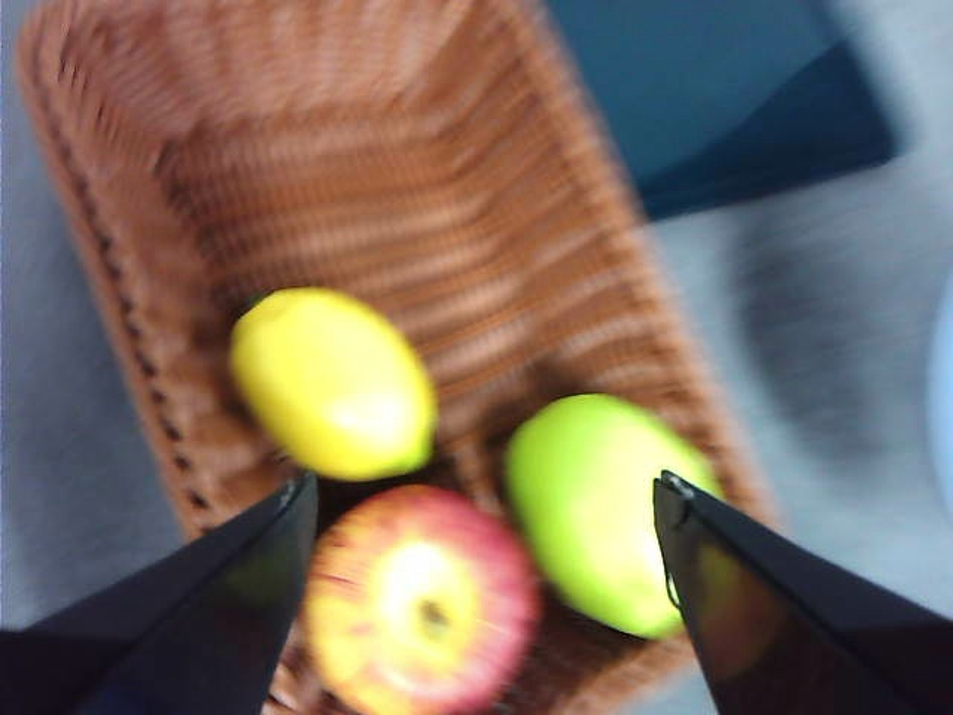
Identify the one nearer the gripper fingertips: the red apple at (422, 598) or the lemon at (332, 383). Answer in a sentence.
The red apple, it's closer.
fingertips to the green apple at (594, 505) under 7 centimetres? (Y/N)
N.
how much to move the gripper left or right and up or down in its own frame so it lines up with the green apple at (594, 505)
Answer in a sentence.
Move 3.6 centimetres right and 5.7 centimetres down.
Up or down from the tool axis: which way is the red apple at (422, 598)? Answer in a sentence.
It's down in the gripper's frame.
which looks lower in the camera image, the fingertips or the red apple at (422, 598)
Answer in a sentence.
In the camera image, the red apple at (422, 598) appears lower than the fingertips.
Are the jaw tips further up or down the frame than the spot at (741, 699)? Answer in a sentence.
In the frame, the jaw tips appear further up.
